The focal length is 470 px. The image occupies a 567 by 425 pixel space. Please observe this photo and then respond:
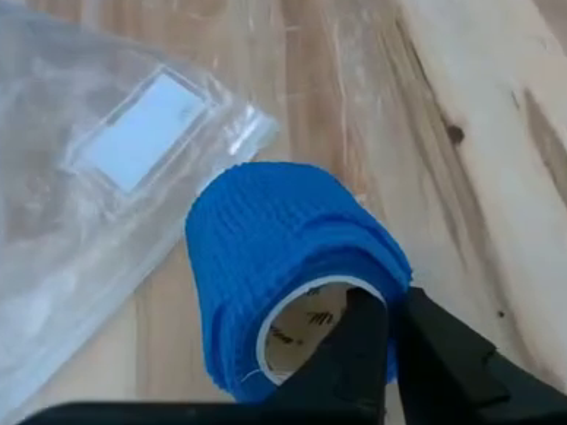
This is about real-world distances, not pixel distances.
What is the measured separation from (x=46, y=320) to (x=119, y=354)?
39mm

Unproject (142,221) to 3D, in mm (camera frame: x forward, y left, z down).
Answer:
(203, 58, 4)

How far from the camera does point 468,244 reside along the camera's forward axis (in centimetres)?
15.3

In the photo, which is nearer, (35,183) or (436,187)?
(436,187)

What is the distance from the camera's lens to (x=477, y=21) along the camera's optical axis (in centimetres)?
19.4

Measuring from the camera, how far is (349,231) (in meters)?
0.107

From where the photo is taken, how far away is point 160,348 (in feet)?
0.570

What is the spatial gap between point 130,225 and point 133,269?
21 millimetres

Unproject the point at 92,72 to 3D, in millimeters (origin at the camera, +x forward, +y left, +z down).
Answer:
(260, 99, -73)

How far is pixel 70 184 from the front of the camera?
227 mm

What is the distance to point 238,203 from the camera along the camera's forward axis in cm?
12.2

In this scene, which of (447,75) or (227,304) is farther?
(447,75)

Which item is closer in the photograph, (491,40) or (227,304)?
(227,304)

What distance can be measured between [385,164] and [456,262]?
1.86 inches

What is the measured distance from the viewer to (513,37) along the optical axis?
18.4 cm

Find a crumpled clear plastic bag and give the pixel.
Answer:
[22,241]

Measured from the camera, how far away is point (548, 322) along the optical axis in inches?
5.38

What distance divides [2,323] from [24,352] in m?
0.019
